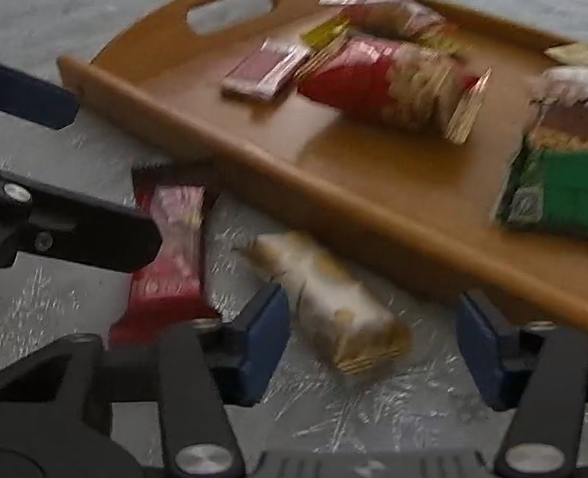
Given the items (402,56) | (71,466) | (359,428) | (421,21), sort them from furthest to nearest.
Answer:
(421,21), (402,56), (359,428), (71,466)

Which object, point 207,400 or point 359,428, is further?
point 359,428

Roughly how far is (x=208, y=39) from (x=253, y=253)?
207 mm

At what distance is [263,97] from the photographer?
29.6 centimetres

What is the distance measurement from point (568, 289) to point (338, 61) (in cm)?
15.4

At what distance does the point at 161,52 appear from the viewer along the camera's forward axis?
33.3 cm

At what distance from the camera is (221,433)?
67 millimetres

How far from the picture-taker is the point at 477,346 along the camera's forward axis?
10.3cm

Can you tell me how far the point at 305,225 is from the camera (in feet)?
0.715

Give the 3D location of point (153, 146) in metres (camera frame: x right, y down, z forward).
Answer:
(-0.070, -0.044, 0.272)

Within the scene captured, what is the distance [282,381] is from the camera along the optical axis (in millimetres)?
173

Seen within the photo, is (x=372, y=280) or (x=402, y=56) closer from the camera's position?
(x=372, y=280)

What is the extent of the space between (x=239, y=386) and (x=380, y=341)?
0.087 meters

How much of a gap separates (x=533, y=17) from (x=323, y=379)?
410mm

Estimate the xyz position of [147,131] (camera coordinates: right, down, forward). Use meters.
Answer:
(-0.073, -0.051, 0.269)

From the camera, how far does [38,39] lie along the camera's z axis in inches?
15.51

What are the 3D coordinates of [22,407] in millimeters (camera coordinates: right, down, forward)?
(-37, 23, 68)

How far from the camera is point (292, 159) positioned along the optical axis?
0.259 m

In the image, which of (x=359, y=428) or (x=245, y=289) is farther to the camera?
(x=245, y=289)

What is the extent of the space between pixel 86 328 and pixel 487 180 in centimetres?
17.9

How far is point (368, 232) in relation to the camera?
0.196 meters

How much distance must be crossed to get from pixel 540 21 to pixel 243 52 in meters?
0.267

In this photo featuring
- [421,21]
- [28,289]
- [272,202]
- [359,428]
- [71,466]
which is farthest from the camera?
[421,21]
